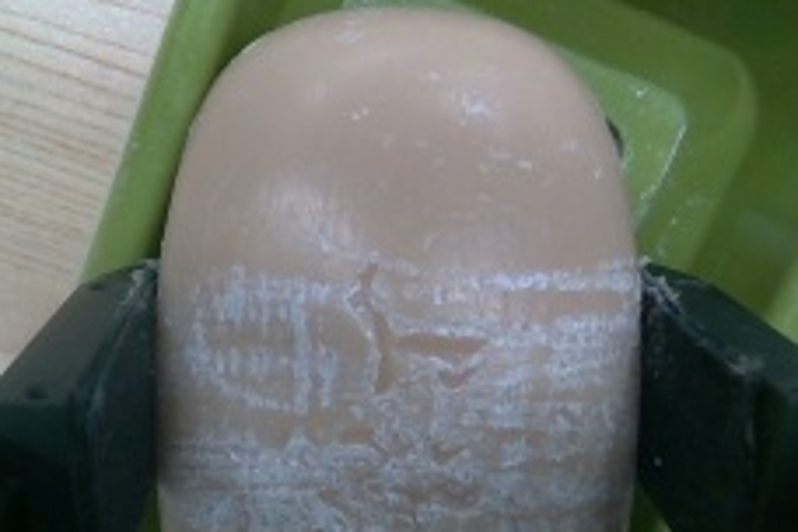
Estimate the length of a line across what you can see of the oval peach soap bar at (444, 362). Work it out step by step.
Actual span ≈ 5.2 cm
Opposite edges: (159, 362), (635, 362)
Span in the image = 635 − 159 = 476 px
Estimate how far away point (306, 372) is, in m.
0.077
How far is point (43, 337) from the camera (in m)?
0.077
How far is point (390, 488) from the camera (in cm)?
7.8
